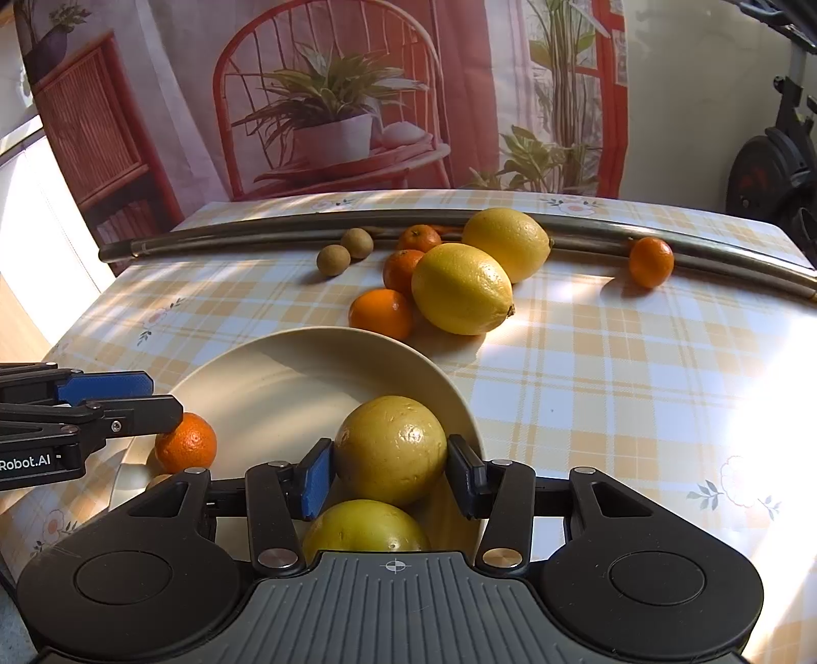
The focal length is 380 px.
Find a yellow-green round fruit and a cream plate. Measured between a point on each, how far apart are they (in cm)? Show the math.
Yellow-green round fruit: at (391, 450), depth ≈ 12.1 cm
Cream plate: at (266, 399), depth ≈ 22.0 cm
Offset across the image ≈ 7.5 cm
Depth offset = 22.0 - 12.1 = 9.9 cm
Total distance = √(offset across the image² + depth offset²) = √(7.5² + 9.9²) = 12.4 cm
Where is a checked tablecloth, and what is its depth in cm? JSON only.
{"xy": [587, 368], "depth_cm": 19.9}
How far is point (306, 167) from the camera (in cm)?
61.8
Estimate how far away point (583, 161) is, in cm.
71.9
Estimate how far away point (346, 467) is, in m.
0.125
